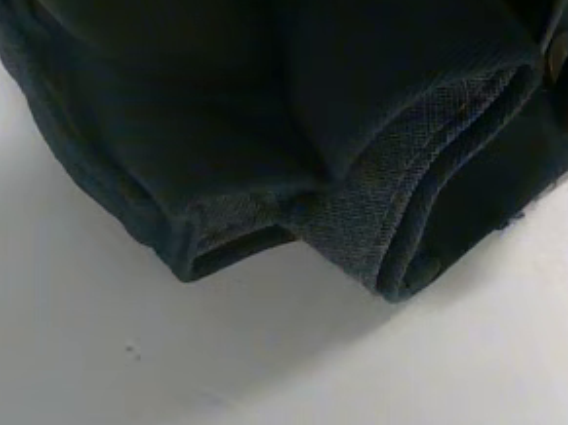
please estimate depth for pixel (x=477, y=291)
Roughly 147 mm.
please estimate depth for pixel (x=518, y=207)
Roughly 156 mm.
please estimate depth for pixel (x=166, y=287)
Roughly 129 mm.
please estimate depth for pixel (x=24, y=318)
Roughly 122 mm.
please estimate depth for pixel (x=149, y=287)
Roughly 128 mm.
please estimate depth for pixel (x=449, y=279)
Roughly 146 mm.
